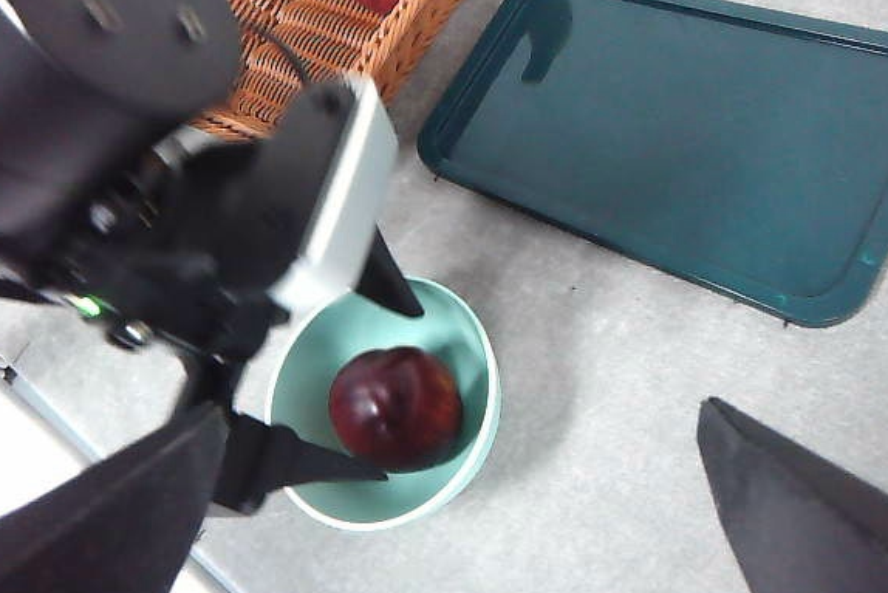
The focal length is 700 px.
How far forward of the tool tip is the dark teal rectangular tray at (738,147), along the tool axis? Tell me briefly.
About 25.9 cm.
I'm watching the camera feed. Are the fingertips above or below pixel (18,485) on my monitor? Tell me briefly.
In the camera image, the fingertips are above pixel (18,485).
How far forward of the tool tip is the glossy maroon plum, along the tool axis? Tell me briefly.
About 16.5 cm.
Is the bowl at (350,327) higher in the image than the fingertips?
Yes.
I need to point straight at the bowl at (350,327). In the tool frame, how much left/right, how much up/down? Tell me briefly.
Go 5.8 cm left and 9.3 cm down.
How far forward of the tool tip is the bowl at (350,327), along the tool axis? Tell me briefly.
About 21.8 cm.
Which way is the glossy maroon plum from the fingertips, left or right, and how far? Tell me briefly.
Approximately 3.0 cm left.
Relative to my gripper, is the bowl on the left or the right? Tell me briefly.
It's left for the bowl.
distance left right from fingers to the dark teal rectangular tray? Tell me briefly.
Probably 14.6 cm right.
